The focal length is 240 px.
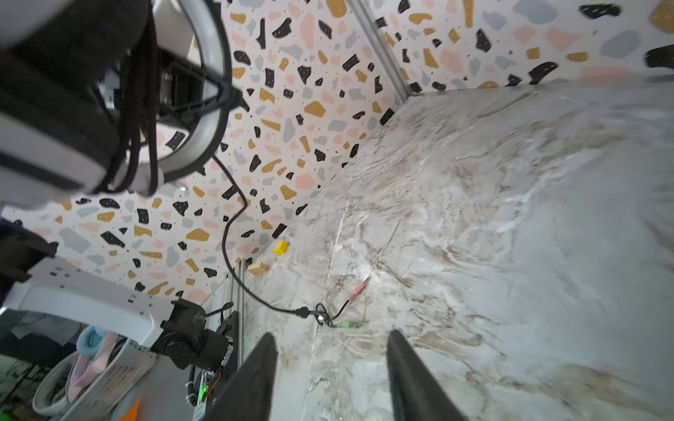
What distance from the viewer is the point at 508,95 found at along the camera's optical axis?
0.435 metres

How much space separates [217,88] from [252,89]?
0.468 metres

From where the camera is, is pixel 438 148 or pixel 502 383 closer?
pixel 502 383

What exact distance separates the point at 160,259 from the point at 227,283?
20.5cm

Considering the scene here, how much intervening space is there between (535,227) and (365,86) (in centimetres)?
59.8

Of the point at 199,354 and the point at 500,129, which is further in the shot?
the point at 199,354

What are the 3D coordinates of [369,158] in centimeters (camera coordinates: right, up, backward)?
(10.2, 12.7, -63.5)

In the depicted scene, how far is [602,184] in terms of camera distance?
0.835ft

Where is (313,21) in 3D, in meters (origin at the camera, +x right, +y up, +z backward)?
(-0.048, 0.465, -0.627)

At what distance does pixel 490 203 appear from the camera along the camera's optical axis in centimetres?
32.6

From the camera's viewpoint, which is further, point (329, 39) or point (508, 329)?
point (329, 39)

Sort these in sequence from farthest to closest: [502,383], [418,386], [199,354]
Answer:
[199,354] → [502,383] → [418,386]

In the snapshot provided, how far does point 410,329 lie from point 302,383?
0.180 meters

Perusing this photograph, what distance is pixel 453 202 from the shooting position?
368 millimetres

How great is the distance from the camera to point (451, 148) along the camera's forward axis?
44.9 cm

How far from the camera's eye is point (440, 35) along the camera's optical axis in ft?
1.709

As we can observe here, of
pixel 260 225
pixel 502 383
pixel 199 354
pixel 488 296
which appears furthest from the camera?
pixel 260 225

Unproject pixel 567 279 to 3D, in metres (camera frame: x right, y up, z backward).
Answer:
(0.226, -0.063, -0.226)

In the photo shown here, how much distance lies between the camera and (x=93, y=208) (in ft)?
2.023

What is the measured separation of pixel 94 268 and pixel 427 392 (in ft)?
3.012

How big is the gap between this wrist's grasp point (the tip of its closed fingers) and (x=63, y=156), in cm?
14.4

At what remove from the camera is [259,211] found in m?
0.751

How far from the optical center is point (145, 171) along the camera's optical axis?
167 millimetres

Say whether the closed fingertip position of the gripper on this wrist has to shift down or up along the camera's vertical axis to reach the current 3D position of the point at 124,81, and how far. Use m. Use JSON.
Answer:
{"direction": "up", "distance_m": 0.126}

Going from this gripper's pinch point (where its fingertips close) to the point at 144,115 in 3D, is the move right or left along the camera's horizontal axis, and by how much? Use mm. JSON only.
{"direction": "left", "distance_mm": 128}

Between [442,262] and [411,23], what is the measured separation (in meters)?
0.535

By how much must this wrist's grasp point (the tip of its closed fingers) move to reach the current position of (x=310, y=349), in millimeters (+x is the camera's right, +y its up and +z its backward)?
(-32, -158, -278)
